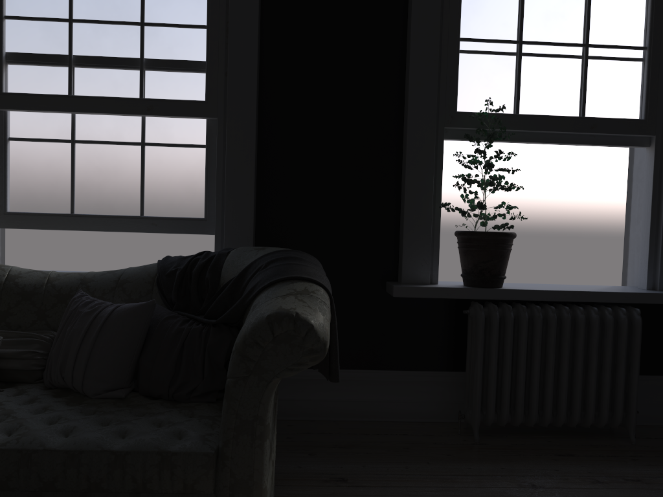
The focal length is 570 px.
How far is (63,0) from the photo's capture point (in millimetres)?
3471

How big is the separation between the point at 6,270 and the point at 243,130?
5.04ft

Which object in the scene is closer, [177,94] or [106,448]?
[106,448]

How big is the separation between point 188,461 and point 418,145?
7.65 ft

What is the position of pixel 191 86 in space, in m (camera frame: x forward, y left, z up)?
(3.53, 0.86, 1.07)

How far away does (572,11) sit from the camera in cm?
362

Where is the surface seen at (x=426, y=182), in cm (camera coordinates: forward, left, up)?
(358, -59, 49)

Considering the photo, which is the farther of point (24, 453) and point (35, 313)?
point (35, 313)

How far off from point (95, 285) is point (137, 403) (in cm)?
83

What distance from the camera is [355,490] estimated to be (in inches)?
107

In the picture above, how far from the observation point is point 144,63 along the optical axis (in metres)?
3.51

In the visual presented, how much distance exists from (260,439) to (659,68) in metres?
3.38

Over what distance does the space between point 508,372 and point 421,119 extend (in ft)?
5.32

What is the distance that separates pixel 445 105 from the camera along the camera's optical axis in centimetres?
359

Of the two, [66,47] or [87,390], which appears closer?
[87,390]

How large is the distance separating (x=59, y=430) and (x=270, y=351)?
0.88 meters

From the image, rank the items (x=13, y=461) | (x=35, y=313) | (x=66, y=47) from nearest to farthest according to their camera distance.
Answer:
1. (x=13, y=461)
2. (x=35, y=313)
3. (x=66, y=47)

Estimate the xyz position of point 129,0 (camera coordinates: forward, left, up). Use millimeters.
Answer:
(3488, 1225, 1578)

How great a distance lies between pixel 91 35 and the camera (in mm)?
3488

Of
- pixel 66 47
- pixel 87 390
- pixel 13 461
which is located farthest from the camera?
pixel 66 47

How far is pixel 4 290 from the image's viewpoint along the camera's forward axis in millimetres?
2980

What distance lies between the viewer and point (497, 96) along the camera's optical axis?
363 centimetres

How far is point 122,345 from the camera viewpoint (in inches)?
102
